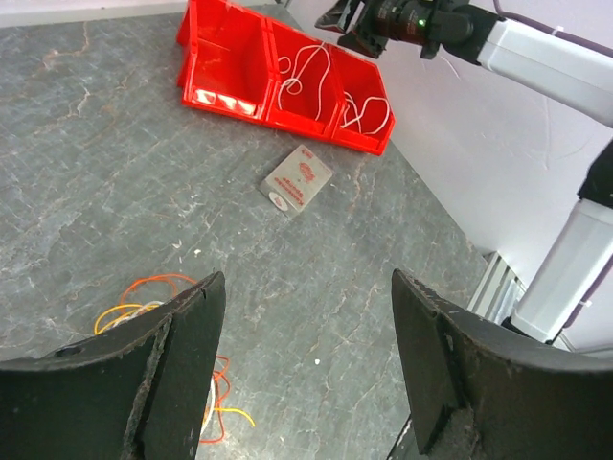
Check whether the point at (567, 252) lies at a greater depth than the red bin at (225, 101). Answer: No.
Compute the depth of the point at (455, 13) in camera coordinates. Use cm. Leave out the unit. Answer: 45.1
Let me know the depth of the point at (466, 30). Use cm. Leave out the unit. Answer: 44.6
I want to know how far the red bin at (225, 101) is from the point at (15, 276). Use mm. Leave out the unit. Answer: 325
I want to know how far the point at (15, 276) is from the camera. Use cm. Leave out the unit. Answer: 34.6
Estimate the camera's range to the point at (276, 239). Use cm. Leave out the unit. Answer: 52.1
